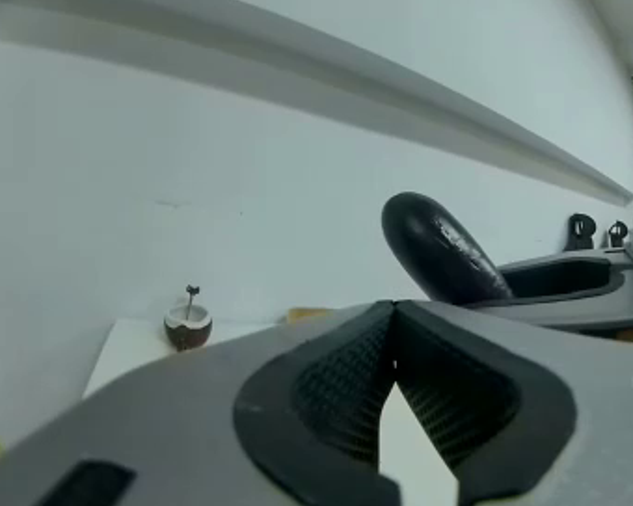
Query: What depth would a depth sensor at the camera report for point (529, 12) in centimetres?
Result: roughly 75.7cm
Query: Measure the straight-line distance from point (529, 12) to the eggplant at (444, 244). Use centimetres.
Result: roughly 159.2cm
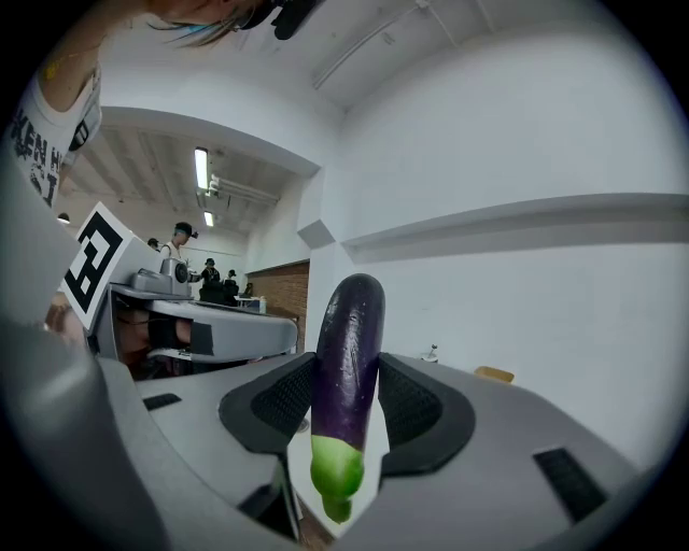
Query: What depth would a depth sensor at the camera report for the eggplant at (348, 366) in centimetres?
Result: roughly 9.2cm
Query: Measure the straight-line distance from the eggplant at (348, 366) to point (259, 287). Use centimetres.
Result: roughly 459.1cm
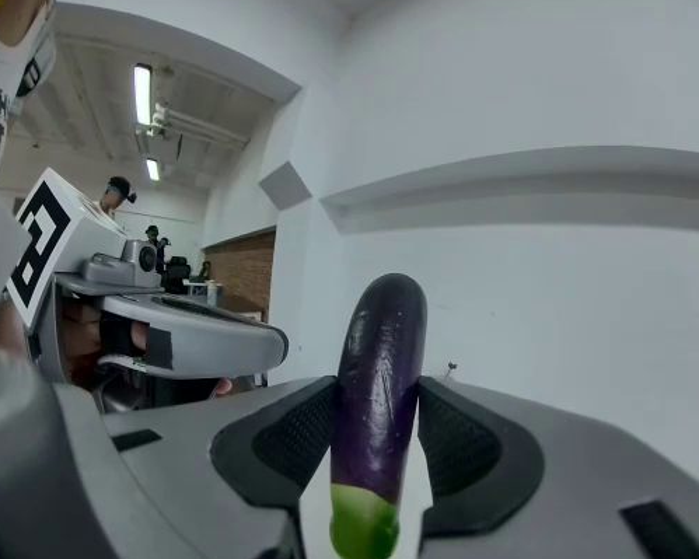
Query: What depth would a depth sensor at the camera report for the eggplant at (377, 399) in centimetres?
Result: roughly 9.2cm
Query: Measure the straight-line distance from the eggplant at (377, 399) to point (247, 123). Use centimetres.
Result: roughly 394.1cm
